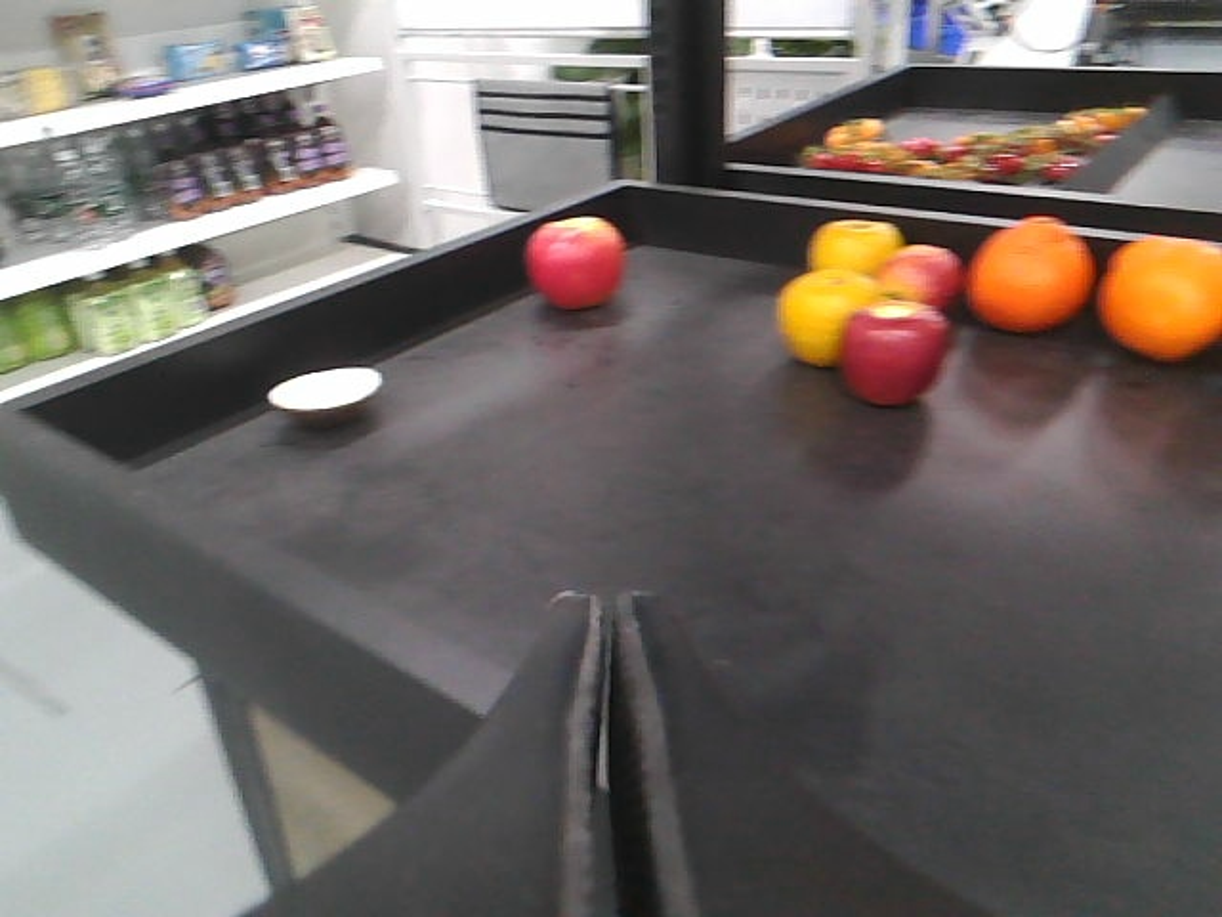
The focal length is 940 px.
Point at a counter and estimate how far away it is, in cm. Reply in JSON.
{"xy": [571, 480], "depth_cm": 64.8}
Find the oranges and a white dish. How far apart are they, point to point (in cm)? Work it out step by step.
Oranges: pixel (1033, 274), depth: about 79.4 cm
White dish: pixel (323, 394), depth: about 74.7 cm
Difference in the image plane: about 58.9 cm
Depth difference = 79.4 - 74.7 = 4.7 cm
Total distance = sqrt(difference in the image plane^2 + depth difference^2) = sqrt(58.9^2 + 4.7^2) = 59.1 cm
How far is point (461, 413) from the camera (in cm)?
73.9
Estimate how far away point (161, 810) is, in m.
1.338
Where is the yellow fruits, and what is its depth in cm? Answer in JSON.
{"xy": [823, 316], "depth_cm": 72.6}
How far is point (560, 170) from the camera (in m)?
2.208
